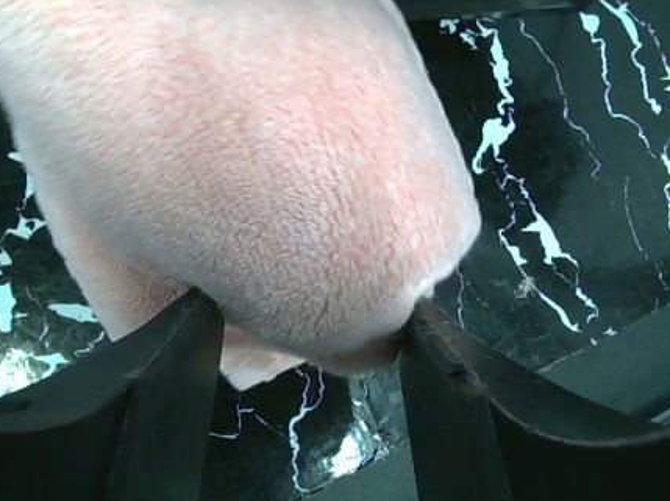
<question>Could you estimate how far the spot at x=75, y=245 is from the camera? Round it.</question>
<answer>14 centimeters</answer>
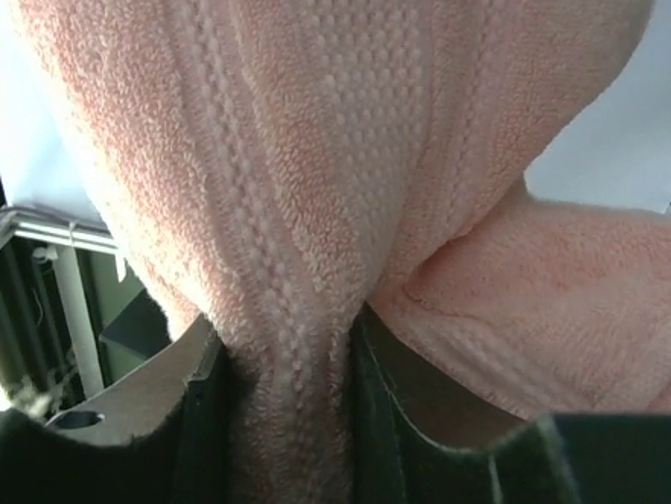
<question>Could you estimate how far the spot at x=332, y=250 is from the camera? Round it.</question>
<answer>11 centimeters</answer>
